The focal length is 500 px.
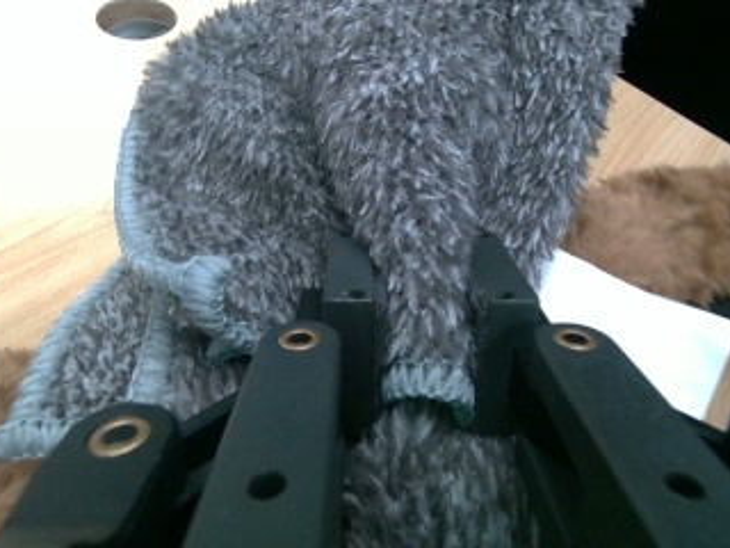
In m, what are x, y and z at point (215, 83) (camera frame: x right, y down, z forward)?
(-0.041, -0.052, 0.136)

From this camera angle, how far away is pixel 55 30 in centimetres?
31.4

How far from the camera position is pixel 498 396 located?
0.085 meters

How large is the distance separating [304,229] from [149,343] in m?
0.043

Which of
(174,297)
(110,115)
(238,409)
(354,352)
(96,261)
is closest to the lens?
(238,409)

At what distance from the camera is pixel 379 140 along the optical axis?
0.329 feet

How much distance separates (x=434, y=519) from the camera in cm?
7.9

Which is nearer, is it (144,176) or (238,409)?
(238,409)

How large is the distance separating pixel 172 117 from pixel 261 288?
5.9cm

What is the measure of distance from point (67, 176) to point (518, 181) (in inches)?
9.22

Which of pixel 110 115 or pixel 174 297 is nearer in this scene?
pixel 174 297

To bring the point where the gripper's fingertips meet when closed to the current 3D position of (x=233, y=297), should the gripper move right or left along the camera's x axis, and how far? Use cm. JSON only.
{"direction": "left", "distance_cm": 3.5}

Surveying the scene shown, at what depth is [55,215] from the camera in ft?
0.785

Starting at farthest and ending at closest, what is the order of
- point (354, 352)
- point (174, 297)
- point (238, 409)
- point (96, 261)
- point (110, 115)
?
1. point (110, 115)
2. point (96, 261)
3. point (174, 297)
4. point (354, 352)
5. point (238, 409)

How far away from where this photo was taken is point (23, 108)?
274 mm

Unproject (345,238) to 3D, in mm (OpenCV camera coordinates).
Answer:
(-4, -7, 102)

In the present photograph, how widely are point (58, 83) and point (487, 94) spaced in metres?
0.281

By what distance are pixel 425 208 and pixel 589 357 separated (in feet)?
0.129

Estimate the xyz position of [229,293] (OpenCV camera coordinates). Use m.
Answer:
(-0.028, 0.004, 0.103)

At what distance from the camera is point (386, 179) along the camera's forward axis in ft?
0.318

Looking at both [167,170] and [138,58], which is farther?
[138,58]

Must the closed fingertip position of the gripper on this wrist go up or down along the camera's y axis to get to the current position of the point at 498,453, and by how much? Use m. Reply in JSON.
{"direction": "down", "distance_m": 0.036}

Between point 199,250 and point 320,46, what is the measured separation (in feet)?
0.194

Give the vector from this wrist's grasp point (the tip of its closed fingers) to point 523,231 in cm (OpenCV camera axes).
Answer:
(2.7, -0.5, 0.1)

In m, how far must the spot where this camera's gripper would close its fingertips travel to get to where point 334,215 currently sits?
0.019

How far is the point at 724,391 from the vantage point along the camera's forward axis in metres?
0.235

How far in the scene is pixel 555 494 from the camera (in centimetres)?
6.7
